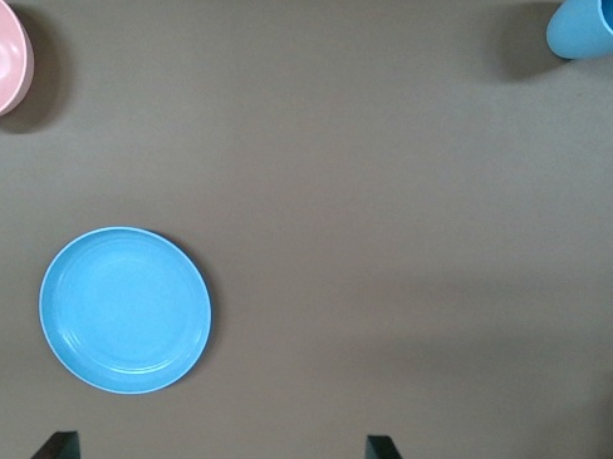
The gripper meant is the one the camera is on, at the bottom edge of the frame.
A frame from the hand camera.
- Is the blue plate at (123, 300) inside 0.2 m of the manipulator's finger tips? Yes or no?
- no
